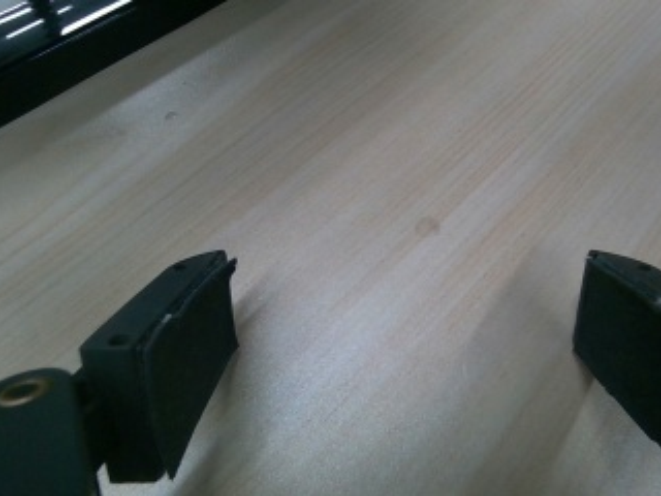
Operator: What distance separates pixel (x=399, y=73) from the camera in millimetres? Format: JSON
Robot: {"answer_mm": 144}
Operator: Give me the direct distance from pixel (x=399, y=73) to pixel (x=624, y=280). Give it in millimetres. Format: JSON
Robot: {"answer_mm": 100}
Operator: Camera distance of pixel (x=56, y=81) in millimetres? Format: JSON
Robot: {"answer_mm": 144}
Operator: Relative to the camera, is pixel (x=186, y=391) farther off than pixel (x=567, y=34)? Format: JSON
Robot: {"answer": false}
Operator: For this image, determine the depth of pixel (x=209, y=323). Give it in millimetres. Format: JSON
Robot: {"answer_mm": 82}
